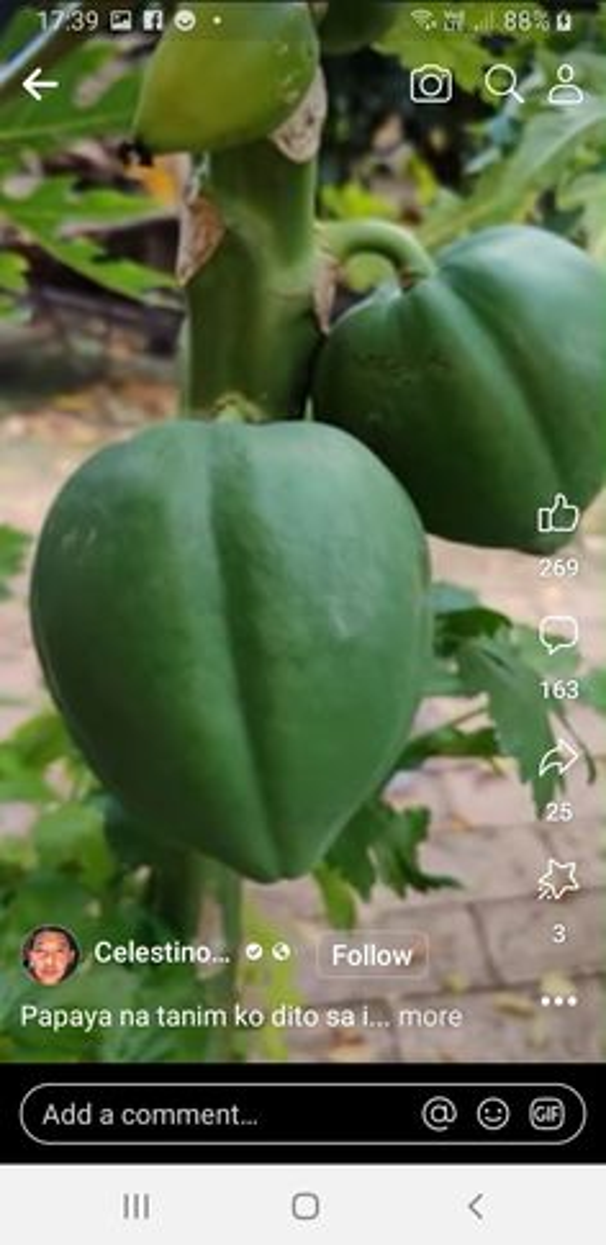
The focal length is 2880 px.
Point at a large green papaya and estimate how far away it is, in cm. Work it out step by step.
Pixel: (237, 630)
Edges: (201, 424), (273, 876)
Size in pixels = sqrt((273 - 201)^2 + (876 - 424)^2) = 458 px
Actual size ≈ 16.5 cm
Depth = focal length * actual size / size in pixels = 2880 * 16.5 / 458 = 103.8 cm
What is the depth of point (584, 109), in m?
1.375
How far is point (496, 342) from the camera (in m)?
1.115
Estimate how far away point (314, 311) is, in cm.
112.8
